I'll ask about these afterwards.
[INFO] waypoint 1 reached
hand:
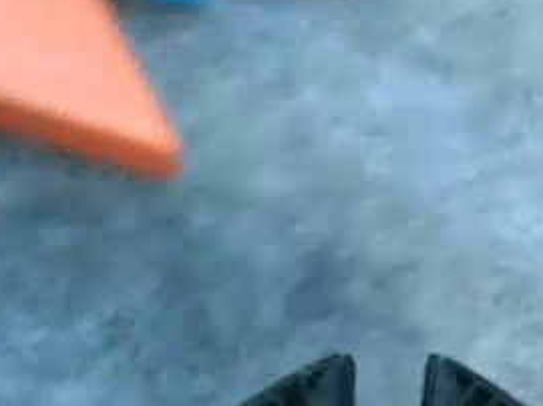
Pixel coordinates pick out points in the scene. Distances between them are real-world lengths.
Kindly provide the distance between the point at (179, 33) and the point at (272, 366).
0.050 m
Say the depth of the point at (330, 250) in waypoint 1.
0.132 m
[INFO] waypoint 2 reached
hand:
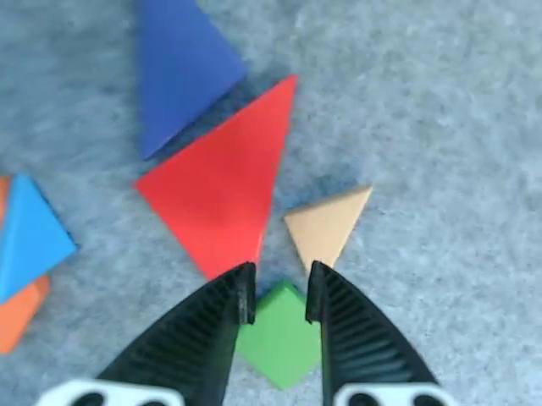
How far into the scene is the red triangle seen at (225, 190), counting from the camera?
0.133 m
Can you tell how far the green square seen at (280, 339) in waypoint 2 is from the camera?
0.152 m
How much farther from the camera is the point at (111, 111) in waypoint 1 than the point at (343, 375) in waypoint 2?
0.042 m
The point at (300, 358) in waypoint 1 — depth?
0.130 m
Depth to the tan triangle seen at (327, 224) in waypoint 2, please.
0.137 m
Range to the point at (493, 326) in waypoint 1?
0.131 m
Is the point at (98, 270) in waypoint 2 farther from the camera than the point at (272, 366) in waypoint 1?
yes
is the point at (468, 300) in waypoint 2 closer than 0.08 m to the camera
no
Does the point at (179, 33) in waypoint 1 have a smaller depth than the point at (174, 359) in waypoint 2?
no
